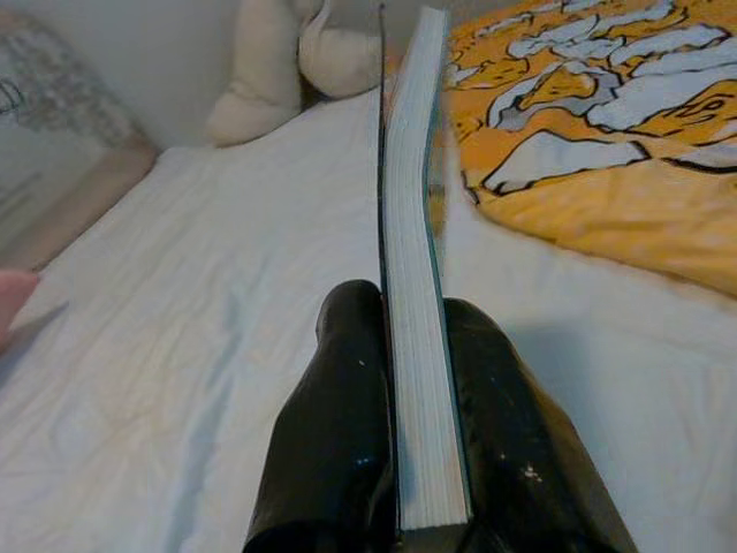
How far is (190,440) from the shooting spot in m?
0.35

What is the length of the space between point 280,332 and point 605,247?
0.903 feet

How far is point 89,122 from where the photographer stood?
44.42 inches

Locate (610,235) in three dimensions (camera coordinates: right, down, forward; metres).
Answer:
(0.179, -0.029, 0.343)

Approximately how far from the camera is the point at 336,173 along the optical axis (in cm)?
69.6

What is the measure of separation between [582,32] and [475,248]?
588 millimetres

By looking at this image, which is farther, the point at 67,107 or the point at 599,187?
the point at 67,107

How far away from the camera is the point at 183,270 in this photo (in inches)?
24.18

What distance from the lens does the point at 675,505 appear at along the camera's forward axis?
0.712 feet

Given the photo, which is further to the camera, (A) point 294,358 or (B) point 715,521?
(A) point 294,358

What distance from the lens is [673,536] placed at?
0.21 metres

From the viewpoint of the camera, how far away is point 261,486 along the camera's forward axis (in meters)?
0.06

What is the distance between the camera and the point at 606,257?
1.138 ft

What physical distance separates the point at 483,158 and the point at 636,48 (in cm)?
31.7

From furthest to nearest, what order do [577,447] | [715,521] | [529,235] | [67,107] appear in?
[67,107] → [529,235] → [715,521] → [577,447]

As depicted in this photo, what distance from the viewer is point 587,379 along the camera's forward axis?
10.93 inches

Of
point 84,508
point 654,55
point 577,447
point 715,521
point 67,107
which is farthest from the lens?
point 67,107

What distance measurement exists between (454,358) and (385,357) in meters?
0.01

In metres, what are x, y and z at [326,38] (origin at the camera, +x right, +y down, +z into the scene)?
(-0.090, -0.512, 1.011)

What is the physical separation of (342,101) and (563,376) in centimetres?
88.5

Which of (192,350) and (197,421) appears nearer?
(197,421)

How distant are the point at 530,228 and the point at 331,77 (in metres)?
0.77

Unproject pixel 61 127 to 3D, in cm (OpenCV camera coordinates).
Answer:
(-68.8, -33.2, 104.8)
